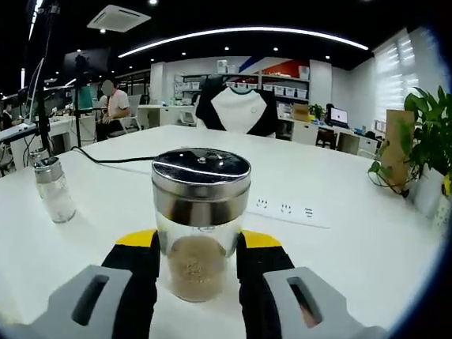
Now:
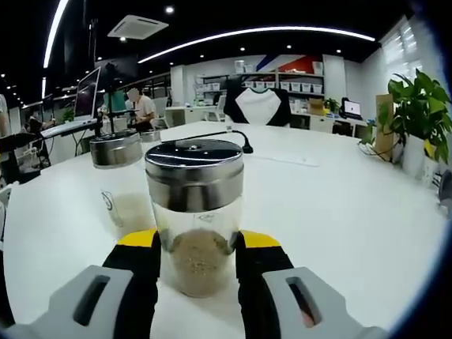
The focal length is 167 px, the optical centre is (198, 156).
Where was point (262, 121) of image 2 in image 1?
[243, 128]
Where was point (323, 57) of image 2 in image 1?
[310, 62]
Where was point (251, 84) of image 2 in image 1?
[232, 85]
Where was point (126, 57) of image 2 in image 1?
[98, 49]
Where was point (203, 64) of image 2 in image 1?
[184, 62]
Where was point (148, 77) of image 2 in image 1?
[128, 72]
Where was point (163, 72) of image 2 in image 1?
[144, 68]
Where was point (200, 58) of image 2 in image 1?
[182, 55]
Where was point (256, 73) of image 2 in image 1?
[238, 74]
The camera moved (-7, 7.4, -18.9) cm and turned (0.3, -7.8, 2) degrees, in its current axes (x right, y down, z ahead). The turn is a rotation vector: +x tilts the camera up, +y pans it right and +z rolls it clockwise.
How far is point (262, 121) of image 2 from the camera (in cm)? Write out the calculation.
Match in image 1: (243, 128)
Lens distortion: too large to triangulate
Estimated depth ≈ 103.0 cm
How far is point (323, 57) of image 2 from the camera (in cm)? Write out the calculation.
Match in image 1: (310, 62)
Lens distortion: too large to triangulate
Estimated depth ≈ 304.9 cm
